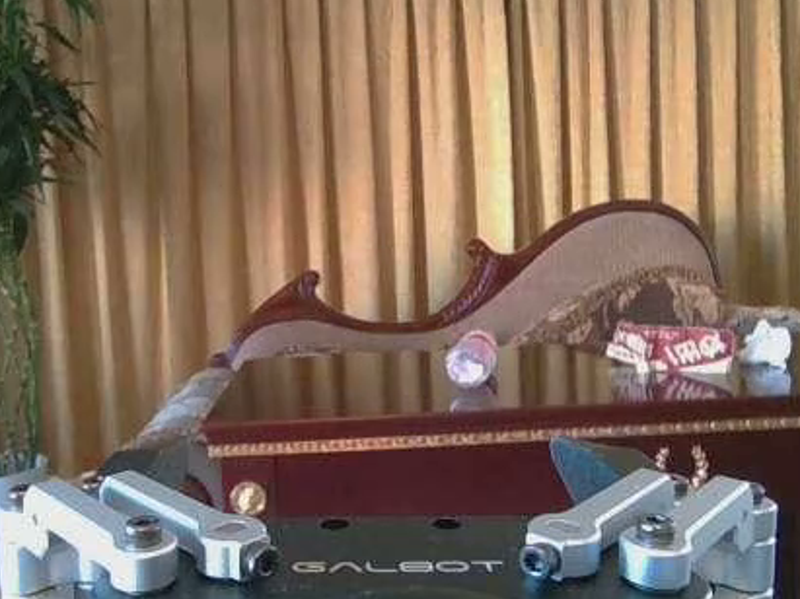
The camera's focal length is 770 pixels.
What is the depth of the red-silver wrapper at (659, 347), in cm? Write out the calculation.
Real size ≈ 17.9 cm
Opposite edges: (608, 344), (732, 352)
Size in the image = sqrt((732 - 608)^2 + (352 - 344)^2) = 124 px
Distance = focal length * real size / size in the image = 770 * 17.9 / 124 = 111.2 cm
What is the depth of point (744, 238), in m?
3.127
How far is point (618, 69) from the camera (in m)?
3.098
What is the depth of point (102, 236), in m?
3.055
